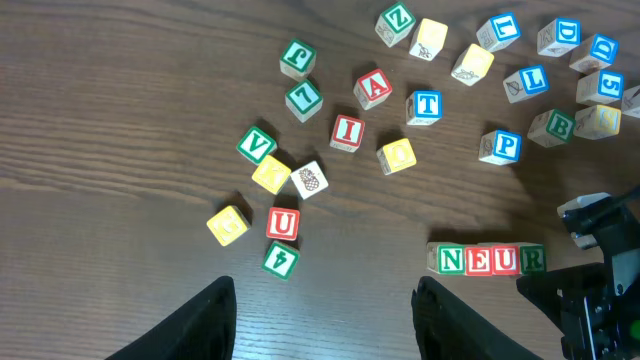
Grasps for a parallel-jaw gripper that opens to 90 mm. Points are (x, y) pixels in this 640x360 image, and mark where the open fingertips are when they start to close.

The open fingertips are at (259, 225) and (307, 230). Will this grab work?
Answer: Yes

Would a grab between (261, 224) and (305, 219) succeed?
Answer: Yes

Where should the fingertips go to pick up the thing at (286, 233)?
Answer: [[259, 220], [307, 226]]

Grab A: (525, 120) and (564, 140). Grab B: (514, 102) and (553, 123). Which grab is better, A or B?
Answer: A

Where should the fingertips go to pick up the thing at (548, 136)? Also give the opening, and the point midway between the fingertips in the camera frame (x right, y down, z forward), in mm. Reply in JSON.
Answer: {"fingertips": [[532, 156], [557, 105]], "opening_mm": 73, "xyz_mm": [266, -59, 385]}

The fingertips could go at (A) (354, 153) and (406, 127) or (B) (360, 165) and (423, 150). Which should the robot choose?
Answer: B

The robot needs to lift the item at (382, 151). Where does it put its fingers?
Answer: [[376, 133], [409, 183]]

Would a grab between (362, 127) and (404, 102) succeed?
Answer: No

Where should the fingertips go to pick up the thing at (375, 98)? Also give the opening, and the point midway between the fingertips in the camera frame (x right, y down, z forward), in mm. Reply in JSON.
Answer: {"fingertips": [[342, 111], [397, 76]], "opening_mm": 78, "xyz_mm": [55, -99, 372]}

